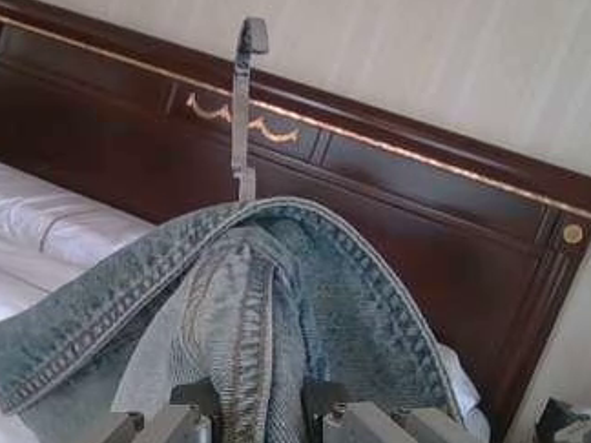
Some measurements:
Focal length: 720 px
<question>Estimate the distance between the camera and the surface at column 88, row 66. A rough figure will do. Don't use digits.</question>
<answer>two hundred seventeen centimetres</answer>
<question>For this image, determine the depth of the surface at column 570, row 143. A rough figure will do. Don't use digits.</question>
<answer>one hundred ninety-two centimetres</answer>
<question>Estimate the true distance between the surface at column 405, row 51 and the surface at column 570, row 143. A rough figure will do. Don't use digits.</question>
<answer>forty-eight centimetres</answer>
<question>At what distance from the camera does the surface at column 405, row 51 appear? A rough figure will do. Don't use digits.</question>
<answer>two hundred one centimetres</answer>
